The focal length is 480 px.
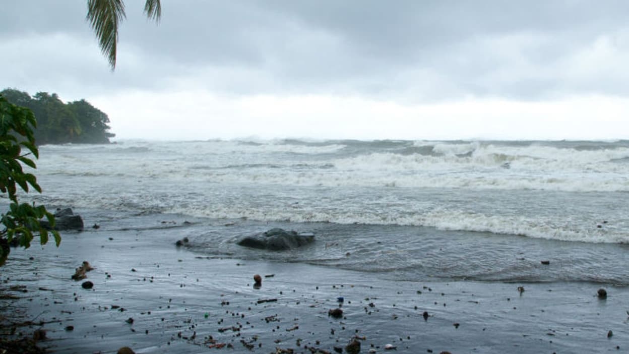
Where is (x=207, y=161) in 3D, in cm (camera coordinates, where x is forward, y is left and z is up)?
(3300, 741, 110)

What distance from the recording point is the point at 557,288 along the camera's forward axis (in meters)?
6.01

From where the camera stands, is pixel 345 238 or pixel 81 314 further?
pixel 345 238

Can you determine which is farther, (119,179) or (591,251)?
(119,179)

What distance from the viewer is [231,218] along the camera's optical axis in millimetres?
11570

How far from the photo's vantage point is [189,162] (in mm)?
31719

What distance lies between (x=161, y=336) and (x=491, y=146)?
3428cm

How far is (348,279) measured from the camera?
251 inches

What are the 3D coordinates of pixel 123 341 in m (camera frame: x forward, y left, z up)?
(3.96, 1.58, -1.37)

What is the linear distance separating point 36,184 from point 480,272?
18.5 feet

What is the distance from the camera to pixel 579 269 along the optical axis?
6848mm

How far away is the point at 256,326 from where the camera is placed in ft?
14.5

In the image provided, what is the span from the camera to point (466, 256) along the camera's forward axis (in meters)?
7.61

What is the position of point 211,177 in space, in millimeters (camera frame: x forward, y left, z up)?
(20328, 4395, -32)

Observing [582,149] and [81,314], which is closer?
[81,314]

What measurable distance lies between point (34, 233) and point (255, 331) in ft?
23.0

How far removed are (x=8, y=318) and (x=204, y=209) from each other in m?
8.27

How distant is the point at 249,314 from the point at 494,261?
13.9ft

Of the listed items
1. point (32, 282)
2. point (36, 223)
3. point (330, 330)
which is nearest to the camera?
point (36, 223)

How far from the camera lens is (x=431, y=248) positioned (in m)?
8.20

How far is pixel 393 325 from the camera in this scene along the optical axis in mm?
4527

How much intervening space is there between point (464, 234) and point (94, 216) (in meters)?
8.83

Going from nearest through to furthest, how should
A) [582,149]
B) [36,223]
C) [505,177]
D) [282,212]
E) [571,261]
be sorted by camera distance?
[36,223] < [571,261] < [282,212] < [505,177] < [582,149]
